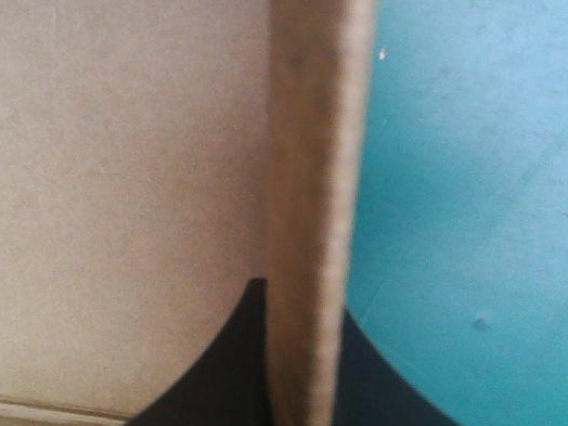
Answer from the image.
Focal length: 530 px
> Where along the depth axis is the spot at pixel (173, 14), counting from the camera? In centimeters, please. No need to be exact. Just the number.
14
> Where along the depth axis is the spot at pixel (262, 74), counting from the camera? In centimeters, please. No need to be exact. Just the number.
14
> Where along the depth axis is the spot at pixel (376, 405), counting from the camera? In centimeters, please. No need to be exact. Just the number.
7
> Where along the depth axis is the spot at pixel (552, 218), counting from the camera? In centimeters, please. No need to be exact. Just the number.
15
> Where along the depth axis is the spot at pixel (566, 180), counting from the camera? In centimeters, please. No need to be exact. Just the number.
15
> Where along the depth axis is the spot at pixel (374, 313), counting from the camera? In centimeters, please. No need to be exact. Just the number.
17
